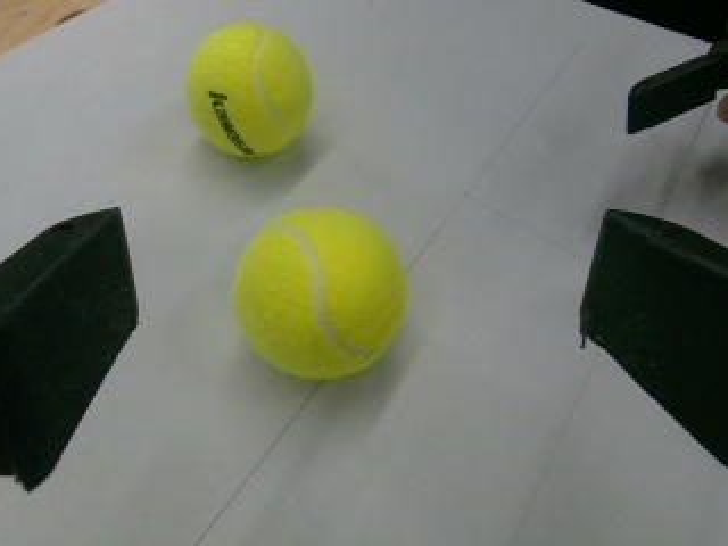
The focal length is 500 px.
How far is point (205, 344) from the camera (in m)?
0.215
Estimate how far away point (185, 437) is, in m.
0.193
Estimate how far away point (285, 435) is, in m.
0.196
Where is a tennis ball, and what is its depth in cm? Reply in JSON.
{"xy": [319, 278], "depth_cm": 16.4}
